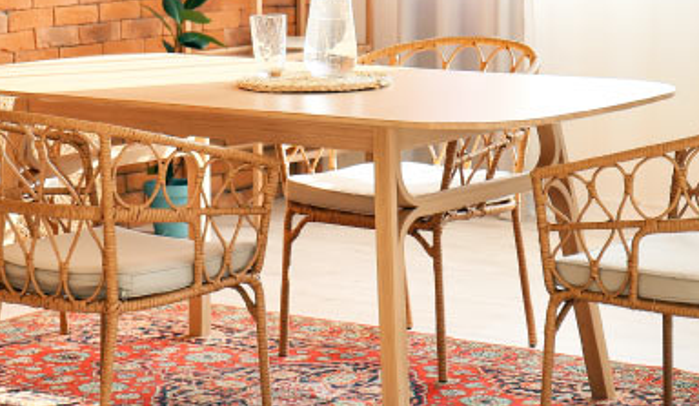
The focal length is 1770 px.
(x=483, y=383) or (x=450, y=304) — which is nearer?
(x=483, y=383)

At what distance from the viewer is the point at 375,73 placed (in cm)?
386

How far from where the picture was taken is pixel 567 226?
10.3 ft

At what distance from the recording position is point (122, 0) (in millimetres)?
5749

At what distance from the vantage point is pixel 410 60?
20.9 ft

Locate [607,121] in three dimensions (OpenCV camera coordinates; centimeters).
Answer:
(86, -27, 593)

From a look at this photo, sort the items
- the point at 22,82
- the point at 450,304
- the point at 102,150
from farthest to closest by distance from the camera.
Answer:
the point at 450,304 → the point at 22,82 → the point at 102,150

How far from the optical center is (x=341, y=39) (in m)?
3.66

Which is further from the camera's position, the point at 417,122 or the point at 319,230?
the point at 319,230

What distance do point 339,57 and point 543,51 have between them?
8.15 ft

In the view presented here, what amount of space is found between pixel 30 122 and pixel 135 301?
1.20ft

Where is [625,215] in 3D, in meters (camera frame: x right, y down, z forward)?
(0.93, 0.04, 5.95)

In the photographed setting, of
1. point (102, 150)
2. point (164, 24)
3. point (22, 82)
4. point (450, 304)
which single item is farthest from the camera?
point (164, 24)

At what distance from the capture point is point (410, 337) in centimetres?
436

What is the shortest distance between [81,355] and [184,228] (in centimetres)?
163

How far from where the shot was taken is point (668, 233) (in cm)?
339

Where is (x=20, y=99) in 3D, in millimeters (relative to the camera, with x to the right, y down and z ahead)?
(-695, -219, 3757)

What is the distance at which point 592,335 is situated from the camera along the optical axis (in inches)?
146

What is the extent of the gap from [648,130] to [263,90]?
2586mm

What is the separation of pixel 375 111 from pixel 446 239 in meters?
2.51

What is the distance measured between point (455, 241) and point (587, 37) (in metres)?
0.86

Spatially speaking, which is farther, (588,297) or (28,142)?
(28,142)

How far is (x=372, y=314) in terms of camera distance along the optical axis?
4.65 metres
